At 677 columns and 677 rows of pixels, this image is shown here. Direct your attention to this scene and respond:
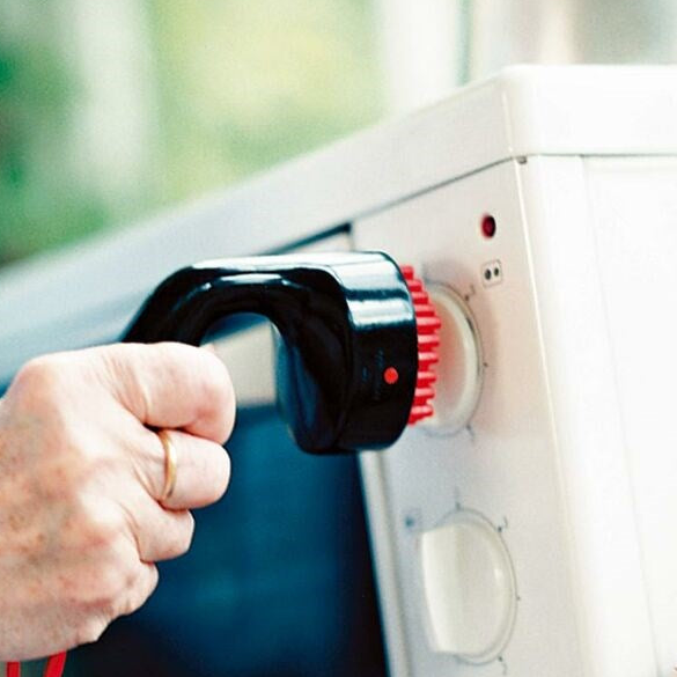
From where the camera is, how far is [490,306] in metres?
0.60

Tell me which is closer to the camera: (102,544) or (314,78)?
(102,544)

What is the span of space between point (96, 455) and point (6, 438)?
3 cm

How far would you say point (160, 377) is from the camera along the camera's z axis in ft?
1.83

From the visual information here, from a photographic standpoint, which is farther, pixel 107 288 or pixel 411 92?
pixel 411 92

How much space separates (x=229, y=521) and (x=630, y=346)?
26 cm

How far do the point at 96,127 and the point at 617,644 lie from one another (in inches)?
63.1

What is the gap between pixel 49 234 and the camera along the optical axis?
2.04 m

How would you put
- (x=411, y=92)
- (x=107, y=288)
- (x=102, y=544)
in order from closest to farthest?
(x=102, y=544) → (x=107, y=288) → (x=411, y=92)

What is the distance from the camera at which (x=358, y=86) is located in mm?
1988

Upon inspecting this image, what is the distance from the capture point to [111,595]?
552mm

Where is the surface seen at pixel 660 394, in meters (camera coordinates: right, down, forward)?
(0.12, 0.02, 0.59)

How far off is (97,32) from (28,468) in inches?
63.7

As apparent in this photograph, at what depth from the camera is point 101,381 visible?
55 centimetres

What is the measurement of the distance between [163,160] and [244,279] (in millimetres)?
1466

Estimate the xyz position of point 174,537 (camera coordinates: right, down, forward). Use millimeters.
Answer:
(-58, 71, 570)

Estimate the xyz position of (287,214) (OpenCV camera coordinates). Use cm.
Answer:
(-2, -5, 71)

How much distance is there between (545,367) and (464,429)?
6 cm

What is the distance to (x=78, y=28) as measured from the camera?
6.84ft

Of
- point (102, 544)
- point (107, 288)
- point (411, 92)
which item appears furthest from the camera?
point (411, 92)

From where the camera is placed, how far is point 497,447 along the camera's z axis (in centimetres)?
60

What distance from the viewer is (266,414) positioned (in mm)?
729
